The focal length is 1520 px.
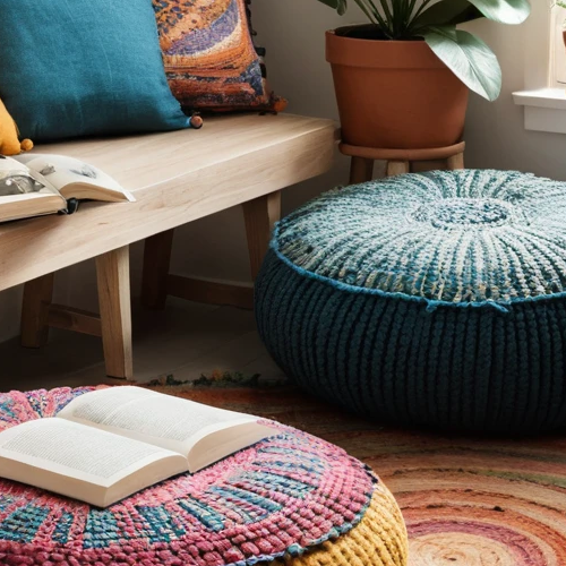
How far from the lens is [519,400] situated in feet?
9.40

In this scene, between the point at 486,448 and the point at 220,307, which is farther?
the point at 220,307

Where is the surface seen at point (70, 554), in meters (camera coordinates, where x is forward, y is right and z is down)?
(1.85, -0.26, 0.33)

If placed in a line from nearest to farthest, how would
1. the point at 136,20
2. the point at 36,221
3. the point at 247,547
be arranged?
1. the point at 247,547
2. the point at 36,221
3. the point at 136,20

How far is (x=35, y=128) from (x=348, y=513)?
4.81ft

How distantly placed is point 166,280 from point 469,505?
131 centimetres

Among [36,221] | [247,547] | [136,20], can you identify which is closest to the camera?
[247,547]

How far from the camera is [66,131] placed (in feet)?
10.7

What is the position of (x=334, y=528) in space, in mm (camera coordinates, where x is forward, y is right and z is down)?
(1991, 66, 317)

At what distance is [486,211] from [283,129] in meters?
0.63

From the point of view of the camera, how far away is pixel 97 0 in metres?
3.29

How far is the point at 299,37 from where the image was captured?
4041mm

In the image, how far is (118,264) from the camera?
308 centimetres

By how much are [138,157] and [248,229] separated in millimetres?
427

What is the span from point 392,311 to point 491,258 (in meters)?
0.22

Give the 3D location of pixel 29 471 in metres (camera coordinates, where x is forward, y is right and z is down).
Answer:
(1.98, -0.33, 0.25)

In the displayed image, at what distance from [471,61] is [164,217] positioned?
812mm

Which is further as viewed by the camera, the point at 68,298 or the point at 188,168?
the point at 68,298

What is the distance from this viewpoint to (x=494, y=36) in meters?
3.80

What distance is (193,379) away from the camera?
3.30 m

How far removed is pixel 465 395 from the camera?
2.85m

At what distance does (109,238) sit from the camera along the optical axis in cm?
295
